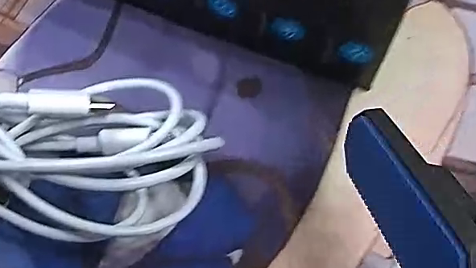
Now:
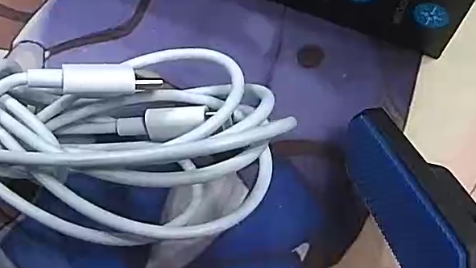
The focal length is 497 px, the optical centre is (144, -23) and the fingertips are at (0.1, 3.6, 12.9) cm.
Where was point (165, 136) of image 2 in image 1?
[115, 151]
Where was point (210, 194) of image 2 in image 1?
[154, 201]
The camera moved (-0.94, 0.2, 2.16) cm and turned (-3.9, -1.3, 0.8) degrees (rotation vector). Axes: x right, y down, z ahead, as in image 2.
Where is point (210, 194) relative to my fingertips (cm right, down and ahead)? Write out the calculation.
Match in image 1: (154, 201)
Lens distortion: too large to triangulate
Estimated depth ≈ 11.4 cm
Right of the camera ≈ 1.6 cm
Down from the camera ≈ 5.4 cm
From the fingertips = (right, down, depth) - fingertips = (1.6, 5.4, 11.4) - (0.1, 3.6, 12.9) = (1.5, 1.8, -1.5) cm
Is that point where the fingertips would close? maybe
